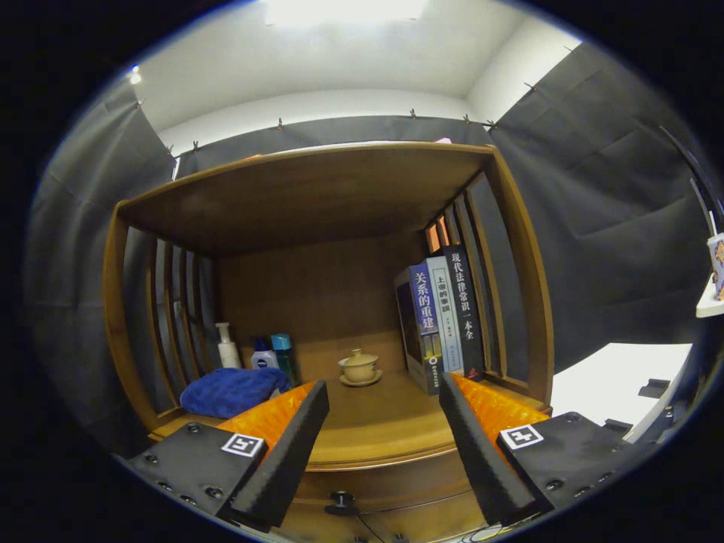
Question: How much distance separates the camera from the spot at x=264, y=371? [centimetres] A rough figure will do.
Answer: Maybe 41 centimetres.

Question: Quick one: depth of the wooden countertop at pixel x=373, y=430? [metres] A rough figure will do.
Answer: Approximately 0.26 metres.

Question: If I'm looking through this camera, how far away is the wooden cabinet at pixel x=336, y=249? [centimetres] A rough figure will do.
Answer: About 59 centimetres from the camera.

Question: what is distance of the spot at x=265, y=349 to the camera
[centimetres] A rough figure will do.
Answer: Somewhere near 48 centimetres.

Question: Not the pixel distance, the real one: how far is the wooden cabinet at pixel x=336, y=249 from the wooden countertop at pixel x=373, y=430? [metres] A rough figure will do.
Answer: Estimated: 0.45 metres.

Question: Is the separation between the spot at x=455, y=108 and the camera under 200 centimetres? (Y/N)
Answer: Y.

